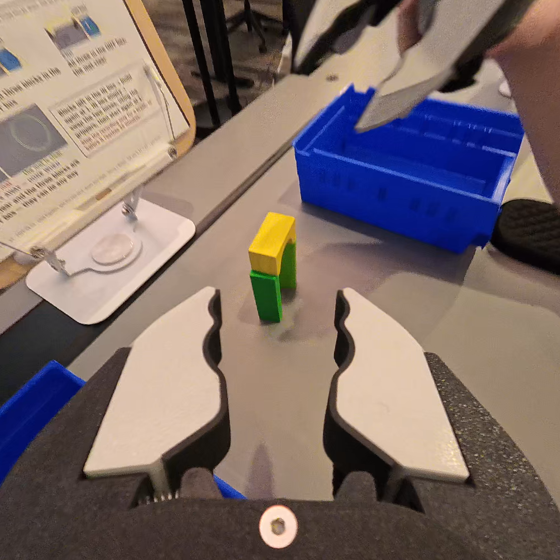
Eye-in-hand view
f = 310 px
How far do you reckon the point at (198, 267) is from the point at (134, 370) (cm)?
About 39.8 centimeters

the depth at the yellow wooden arch block at (272, 242) (cm)?
About 32.3 centimeters

Quick sanity check: the grey table at (492, 340) more than 15 centimeters out from the camera? (Y/N)
Y

how far is it the yellow wooden arch block at (272, 242) to the grey table at (492, 340)
Measure in cm.
About 29.3 centimeters

Give me the depth of the point at (483, 460). Measure in cm.
About 6.0 centimeters

Need to know the nearer one: the point at (134, 370) or the point at (314, 266).
The point at (134, 370)

Can you tell how far the point at (198, 267) is from the camera (cm)?
About 46.9 centimeters

Next, the distance between the point at (483, 460) and the point at (463, 377). Measure in cm.
About 33.9 centimeters

